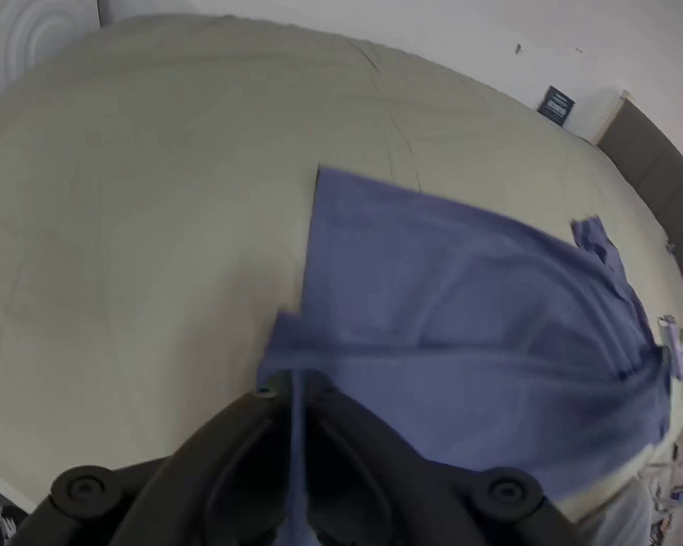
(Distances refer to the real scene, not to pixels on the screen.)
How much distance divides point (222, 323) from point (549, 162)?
2.541ft

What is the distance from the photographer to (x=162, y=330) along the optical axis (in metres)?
0.196

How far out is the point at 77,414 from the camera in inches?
5.49

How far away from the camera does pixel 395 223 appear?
0.312m

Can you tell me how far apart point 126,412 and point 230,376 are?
85mm

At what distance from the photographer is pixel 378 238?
29.5cm

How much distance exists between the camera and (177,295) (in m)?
0.213

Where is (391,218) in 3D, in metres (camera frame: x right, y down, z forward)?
(0.056, -0.059, 0.314)

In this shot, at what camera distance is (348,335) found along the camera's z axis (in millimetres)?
237

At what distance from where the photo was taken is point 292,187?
12.08 inches

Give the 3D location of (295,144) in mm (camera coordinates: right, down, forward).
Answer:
(-57, -168, 353)

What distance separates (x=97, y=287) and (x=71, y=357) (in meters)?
0.068

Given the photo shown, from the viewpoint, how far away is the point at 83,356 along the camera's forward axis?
6.42 inches

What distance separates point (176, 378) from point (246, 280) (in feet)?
0.326

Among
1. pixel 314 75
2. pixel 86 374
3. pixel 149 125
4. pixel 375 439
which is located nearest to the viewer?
pixel 375 439

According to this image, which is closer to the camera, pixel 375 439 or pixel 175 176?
pixel 375 439

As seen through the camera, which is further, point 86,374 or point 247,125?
point 247,125

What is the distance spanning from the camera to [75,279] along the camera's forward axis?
0.620 feet

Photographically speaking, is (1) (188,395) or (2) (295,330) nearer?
(1) (188,395)

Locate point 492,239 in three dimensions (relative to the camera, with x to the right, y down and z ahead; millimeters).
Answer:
(191, -38, 339)

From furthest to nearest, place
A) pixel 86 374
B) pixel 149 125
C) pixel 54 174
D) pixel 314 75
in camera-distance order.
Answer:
pixel 314 75 → pixel 149 125 → pixel 54 174 → pixel 86 374

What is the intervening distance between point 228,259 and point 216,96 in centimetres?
32.9

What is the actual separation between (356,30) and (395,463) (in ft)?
3.708
